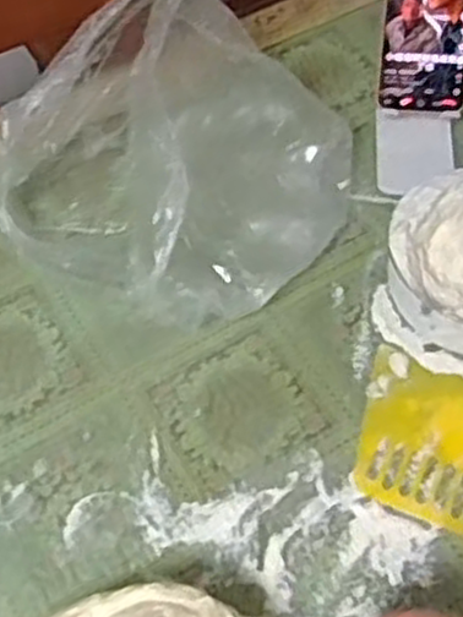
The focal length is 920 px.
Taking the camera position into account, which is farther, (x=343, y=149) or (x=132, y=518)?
(x=343, y=149)

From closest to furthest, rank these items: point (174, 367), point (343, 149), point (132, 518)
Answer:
point (132, 518)
point (174, 367)
point (343, 149)

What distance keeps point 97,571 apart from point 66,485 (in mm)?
64

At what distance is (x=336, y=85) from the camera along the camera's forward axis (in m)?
0.84

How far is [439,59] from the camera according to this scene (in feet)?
2.37

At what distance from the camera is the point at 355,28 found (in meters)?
0.89

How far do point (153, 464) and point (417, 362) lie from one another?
0.20 m

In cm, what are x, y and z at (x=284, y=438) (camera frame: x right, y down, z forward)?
(3.8, 9.0, 64.6)

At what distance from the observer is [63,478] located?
634mm

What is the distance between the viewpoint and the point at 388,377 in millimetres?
663

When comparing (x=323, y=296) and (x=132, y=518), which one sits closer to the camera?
(x=132, y=518)

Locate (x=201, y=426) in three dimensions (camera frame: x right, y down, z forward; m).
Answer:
(-0.021, 0.082, 0.654)

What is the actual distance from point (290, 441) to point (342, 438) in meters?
0.04

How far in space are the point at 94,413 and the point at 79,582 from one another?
0.390 feet

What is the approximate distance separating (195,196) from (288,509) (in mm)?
232

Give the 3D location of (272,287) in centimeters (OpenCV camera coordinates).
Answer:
(3.0, -1.6, 67.2)

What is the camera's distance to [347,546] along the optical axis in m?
0.60

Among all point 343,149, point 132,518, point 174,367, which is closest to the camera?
point 132,518

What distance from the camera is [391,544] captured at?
59.7 cm

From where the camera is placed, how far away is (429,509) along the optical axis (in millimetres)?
609

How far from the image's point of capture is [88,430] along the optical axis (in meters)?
0.66

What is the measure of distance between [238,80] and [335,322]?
0.685ft
